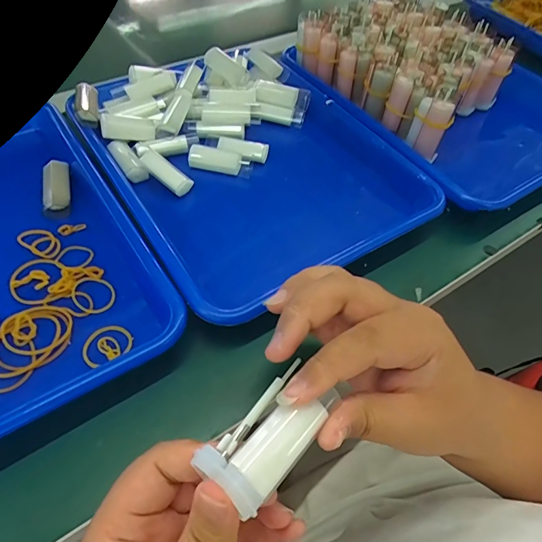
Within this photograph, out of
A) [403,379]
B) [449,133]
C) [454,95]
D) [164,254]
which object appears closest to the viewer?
[403,379]

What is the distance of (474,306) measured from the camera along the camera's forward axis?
1664 mm

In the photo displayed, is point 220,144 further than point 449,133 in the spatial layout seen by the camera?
No

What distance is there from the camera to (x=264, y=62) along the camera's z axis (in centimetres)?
46.5

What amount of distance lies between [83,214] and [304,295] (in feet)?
0.78

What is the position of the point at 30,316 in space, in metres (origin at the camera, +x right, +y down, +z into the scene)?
(-0.171, 0.032, 0.289)

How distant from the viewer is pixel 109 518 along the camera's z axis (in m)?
0.18

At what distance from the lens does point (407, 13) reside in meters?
0.48

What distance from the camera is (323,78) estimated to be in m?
0.47

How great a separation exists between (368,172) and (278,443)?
0.968 ft

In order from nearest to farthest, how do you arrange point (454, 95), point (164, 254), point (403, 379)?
point (403, 379)
point (164, 254)
point (454, 95)

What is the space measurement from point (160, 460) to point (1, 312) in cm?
18.1

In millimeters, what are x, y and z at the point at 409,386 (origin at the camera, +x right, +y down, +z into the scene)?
(74, 62, 217)

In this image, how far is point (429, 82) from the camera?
0.40 metres

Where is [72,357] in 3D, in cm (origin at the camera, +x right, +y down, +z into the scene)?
(-13.5, 5.9, 27.6)

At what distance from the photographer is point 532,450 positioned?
0.26 metres

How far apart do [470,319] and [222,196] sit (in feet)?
5.27

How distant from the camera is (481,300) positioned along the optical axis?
1640 millimetres

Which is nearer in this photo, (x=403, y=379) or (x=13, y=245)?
(x=403, y=379)

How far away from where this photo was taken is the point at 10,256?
321mm

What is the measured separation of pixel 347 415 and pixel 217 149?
28.2 centimetres

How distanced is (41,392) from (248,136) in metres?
0.30

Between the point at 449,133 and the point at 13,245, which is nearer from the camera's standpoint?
the point at 13,245
